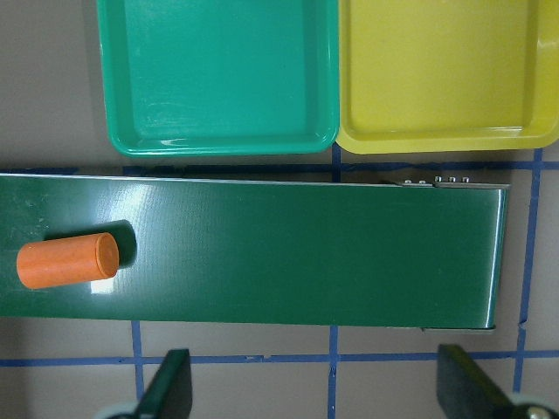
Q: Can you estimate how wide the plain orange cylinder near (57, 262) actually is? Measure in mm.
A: Approximately 43 mm
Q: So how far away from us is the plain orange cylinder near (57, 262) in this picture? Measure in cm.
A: Approximately 38.8 cm
